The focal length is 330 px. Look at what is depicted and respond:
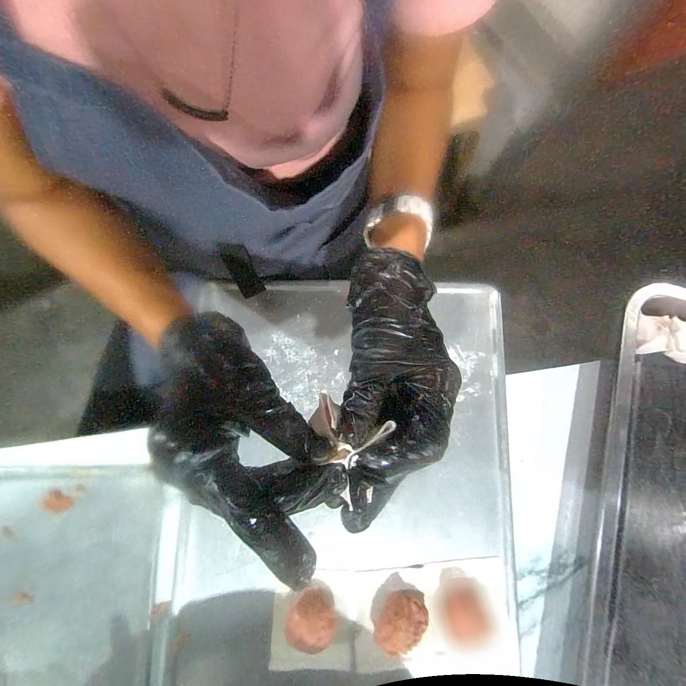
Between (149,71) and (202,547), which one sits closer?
(149,71)

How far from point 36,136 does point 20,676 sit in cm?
45.3

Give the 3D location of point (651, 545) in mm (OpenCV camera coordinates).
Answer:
(305, 200, 329)

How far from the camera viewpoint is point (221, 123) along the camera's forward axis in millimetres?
194

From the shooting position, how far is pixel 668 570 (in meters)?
0.324

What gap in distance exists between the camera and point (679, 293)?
0.321m

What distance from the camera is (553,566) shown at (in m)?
0.328

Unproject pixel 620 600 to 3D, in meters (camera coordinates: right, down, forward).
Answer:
(0.268, 0.248, 0.320)

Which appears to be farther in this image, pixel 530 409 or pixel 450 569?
pixel 530 409

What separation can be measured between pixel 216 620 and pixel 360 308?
1.112ft

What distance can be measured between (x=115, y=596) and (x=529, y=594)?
15.68 inches

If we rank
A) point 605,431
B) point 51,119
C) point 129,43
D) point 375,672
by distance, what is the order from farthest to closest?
point 605,431, point 375,672, point 51,119, point 129,43

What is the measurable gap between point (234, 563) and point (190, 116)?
37.1 cm

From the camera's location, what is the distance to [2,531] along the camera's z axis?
322mm

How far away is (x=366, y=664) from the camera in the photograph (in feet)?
1.021

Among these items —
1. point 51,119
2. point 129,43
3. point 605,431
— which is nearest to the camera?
point 129,43

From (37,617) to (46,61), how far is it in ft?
1.477

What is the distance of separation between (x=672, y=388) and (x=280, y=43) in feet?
1.548

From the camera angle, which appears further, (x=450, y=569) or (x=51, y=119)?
(x=450, y=569)

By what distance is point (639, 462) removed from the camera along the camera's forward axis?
340 millimetres

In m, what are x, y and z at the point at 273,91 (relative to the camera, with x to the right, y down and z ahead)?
(-0.038, -0.140, 0.185)

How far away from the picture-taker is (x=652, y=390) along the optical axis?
355 mm

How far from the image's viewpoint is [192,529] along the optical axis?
0.325 metres
